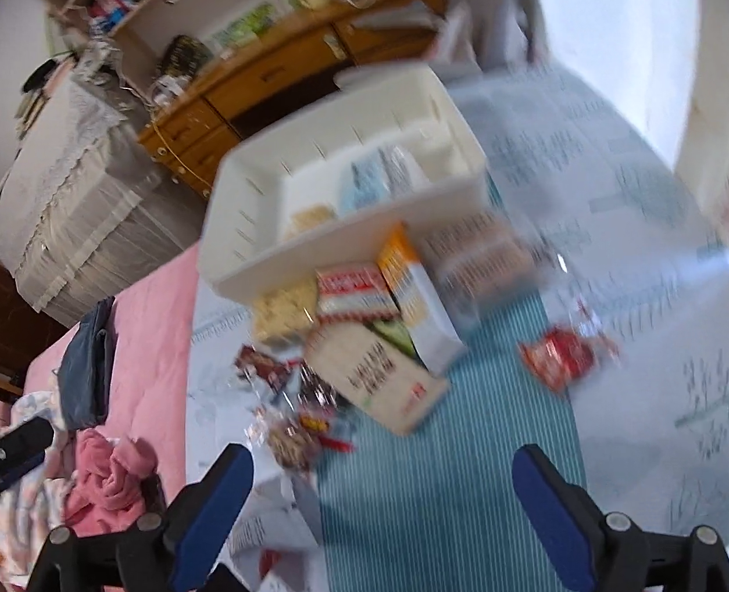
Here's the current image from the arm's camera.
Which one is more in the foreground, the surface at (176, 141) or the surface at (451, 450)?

surface at (451, 450)

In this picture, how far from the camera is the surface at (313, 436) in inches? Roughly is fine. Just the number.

12

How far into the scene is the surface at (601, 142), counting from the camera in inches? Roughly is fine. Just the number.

13

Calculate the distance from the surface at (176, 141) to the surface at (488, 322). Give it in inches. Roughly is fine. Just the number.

52

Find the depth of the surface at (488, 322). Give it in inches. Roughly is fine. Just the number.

12

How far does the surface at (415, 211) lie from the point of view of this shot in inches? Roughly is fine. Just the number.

12

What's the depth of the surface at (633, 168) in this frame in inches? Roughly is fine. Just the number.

12

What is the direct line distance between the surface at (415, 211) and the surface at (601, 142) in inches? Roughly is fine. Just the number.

11

